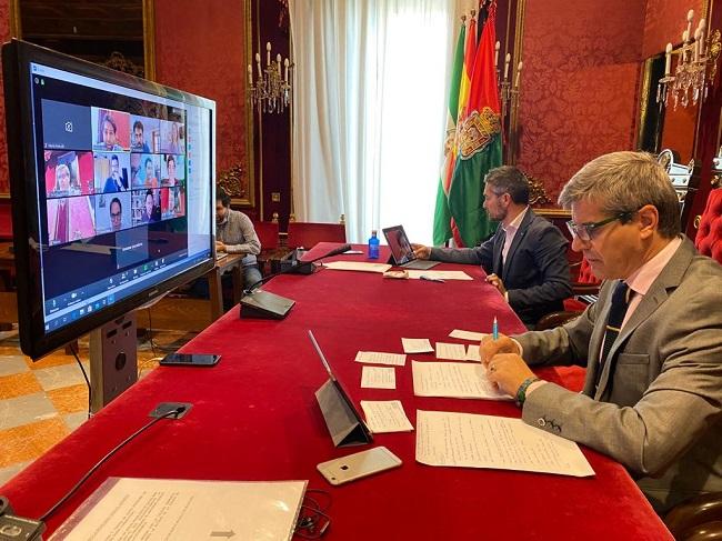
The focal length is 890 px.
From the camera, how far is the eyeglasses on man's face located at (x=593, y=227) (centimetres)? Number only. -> 167.5
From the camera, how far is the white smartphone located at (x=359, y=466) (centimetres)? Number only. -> 136.7
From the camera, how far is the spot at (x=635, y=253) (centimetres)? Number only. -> 168.0
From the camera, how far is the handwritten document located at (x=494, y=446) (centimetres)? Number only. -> 144.7
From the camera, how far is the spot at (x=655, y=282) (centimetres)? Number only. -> 163.8
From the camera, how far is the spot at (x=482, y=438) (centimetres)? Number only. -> 147.2
